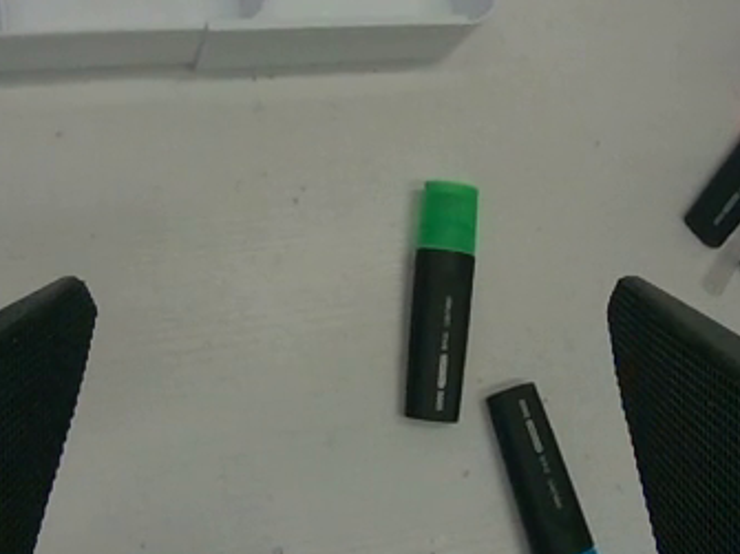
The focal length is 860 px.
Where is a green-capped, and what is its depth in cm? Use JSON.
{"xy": [449, 201], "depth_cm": 38.5}
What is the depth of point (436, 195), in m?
0.39
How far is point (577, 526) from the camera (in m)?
0.36
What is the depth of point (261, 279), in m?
0.36
